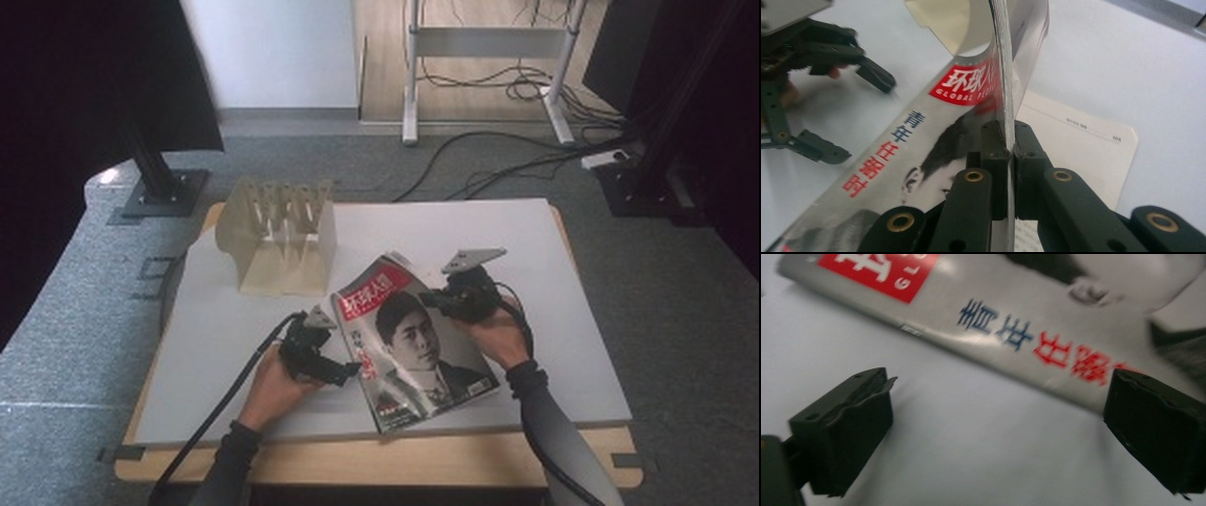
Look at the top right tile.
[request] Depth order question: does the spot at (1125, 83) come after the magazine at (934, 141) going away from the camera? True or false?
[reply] True
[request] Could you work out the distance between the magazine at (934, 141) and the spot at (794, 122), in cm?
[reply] 16 cm
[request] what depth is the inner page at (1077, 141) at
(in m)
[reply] 0.21 m
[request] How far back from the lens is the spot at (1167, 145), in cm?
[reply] 21 cm
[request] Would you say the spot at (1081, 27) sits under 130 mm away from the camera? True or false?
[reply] False
